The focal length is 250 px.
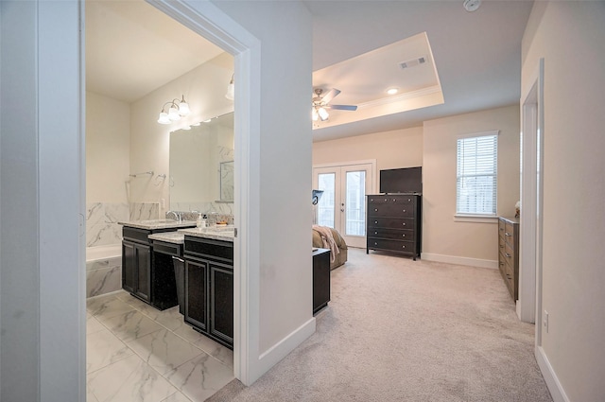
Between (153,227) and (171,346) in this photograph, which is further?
(153,227)

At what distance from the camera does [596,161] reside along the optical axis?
41.5 inches

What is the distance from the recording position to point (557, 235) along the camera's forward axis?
1.48 meters

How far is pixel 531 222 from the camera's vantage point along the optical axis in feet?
7.51

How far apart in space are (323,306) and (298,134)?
180 cm

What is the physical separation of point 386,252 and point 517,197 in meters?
2.36

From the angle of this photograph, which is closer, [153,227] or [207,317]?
[207,317]

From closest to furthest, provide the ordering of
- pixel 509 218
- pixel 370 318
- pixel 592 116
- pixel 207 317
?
pixel 592 116 < pixel 207 317 < pixel 370 318 < pixel 509 218

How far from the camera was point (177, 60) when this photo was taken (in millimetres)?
3000

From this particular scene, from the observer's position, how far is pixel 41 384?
2.49 ft

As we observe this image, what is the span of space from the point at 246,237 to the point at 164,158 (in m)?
2.77

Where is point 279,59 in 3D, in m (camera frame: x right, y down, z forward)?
(-0.17, -1.01, 1.80)

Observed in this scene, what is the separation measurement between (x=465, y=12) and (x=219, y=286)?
3.02 metres

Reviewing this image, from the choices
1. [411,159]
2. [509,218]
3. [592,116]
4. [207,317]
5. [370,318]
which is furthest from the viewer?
[411,159]

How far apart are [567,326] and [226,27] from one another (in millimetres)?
2445

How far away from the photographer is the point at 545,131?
65.9 inches

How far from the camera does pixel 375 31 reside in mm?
2361

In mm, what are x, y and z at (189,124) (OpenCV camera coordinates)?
(-1517, -1028, 3377)

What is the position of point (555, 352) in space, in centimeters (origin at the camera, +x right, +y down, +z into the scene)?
(149, 89, 149)

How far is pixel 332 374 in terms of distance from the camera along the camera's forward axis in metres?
1.65

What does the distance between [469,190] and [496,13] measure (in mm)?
2957

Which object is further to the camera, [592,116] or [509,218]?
[509,218]

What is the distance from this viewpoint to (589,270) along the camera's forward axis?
3.64ft
